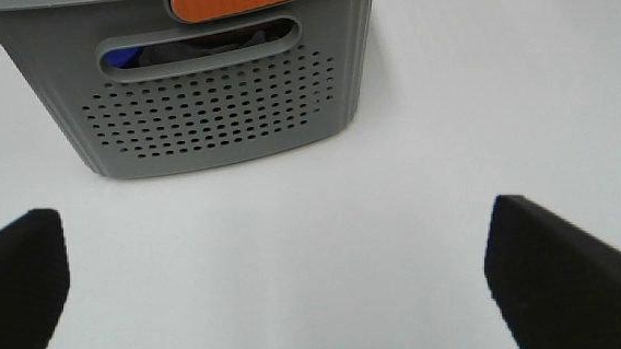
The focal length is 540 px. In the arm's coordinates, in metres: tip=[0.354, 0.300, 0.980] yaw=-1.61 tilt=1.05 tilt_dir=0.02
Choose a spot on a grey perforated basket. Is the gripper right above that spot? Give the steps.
Grey perforated basket: pixel (221, 112)
Where the gripper would land: below the picture
Error right in the picture ≈ -0.049 m
Error up in the picture ≈ 0.177 m
Picture right, in the arm's axes = (cos(yaw), sin(yaw)) = (cos(-1.61), sin(-1.61)) = (-0.039, -0.999)
Picture up, in the arm's axes = (-sin(yaw), cos(yaw)) = (0.999, -0.039)
Move = error right × picture right + error up × picture up = -0.049 × (-0.039, -0.999) + 0.177 × (0.999, -0.039) = (0.179, 0.042) m
Target = tip + move = (0.354, 0.300) + (0.179, 0.042) = (0.533, 0.342) m
Length of the move = √(0.179² + 0.042²) = 0.184 m
Lined up (within 0.02 m)? 0.184 ≥ 0.02, so no
